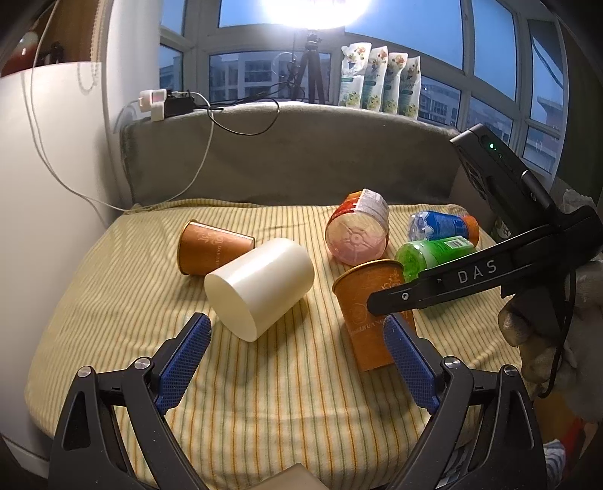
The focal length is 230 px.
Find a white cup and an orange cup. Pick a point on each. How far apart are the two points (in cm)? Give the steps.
White cup: at (254, 290), depth ≈ 18.0 cm
Orange cup: at (352, 288), depth ≈ 18.4 cm
Difference across the image ≈ 7.9 cm
Depth difference = 18.4 - 18.0 = 0.4 cm
Straight-line distance = √(difference across the image² + depth difference²) = √(7.9² + 0.4²) = 7.9 cm
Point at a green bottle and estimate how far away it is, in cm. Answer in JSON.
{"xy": [419, 256], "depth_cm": 23.4}
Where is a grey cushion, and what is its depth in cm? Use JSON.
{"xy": [319, 153], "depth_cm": 43.9}
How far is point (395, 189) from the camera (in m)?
0.499
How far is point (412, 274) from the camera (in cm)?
25.0
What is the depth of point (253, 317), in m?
0.173
